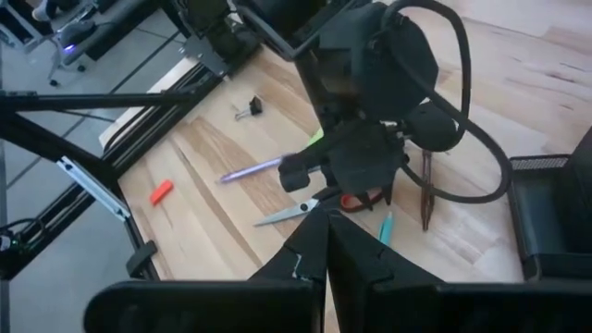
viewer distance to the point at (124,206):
55.6 centimeters
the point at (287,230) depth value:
41.8 centimeters
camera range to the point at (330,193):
40.7 centimeters
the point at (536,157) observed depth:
31.5 centimeters
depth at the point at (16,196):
242.2 centimeters
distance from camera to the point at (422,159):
39.0 centimeters
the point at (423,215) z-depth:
35.6 centimeters
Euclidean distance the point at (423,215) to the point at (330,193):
11.8 centimeters
